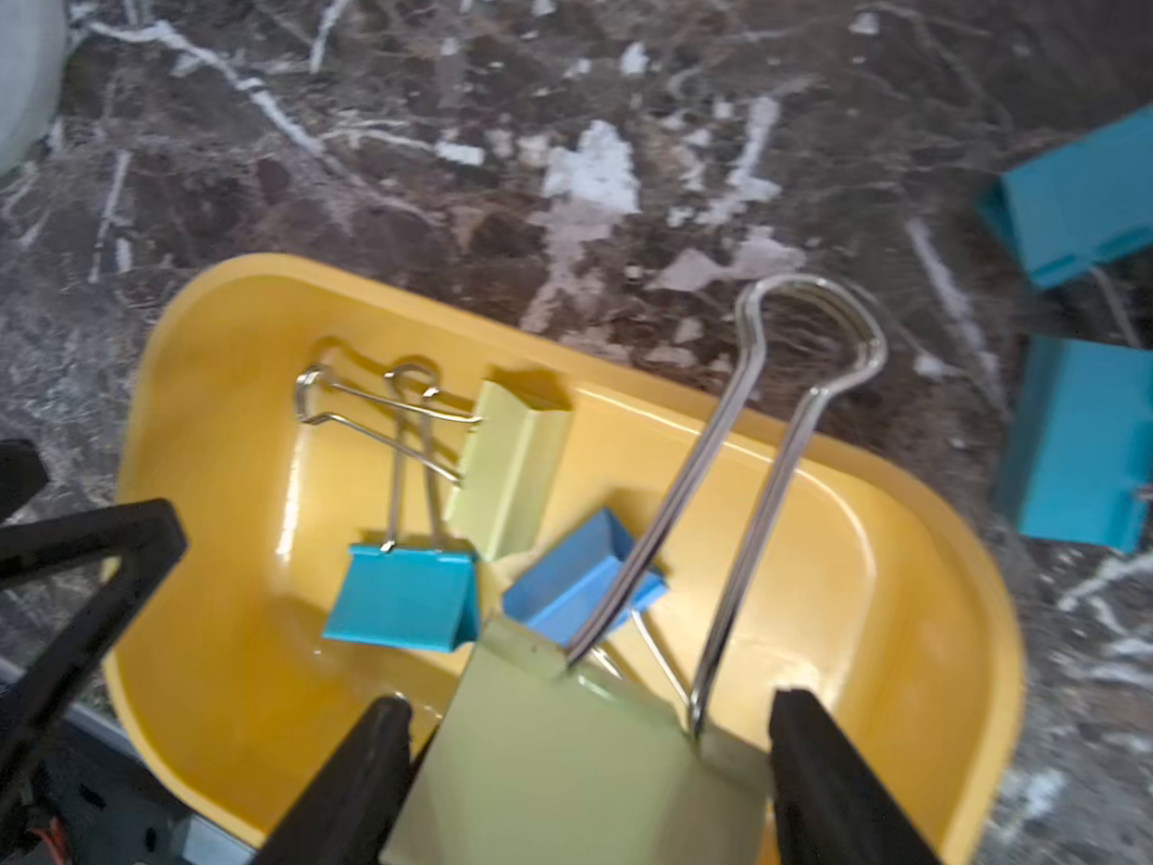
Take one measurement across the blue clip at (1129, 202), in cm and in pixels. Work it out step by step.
Physical size: about 3.2 cm
Edges: (1096, 130), (1149, 246)
Size in the image = sqrt((1149 - 1096)^2 + (246 - 130)^2) = 128 px
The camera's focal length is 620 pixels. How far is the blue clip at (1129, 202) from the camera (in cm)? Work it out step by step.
Depth = focal length * physical size / size in the image = 620 * 3.2 / 128 = 15.5 cm
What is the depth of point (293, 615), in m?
0.247
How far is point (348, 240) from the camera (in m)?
0.238
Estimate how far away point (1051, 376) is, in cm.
16.7
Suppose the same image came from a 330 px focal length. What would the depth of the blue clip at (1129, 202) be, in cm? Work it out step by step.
Depth = focal length * physical size / size in the image = 330 * 3.2 / 128 = 8.2 cm
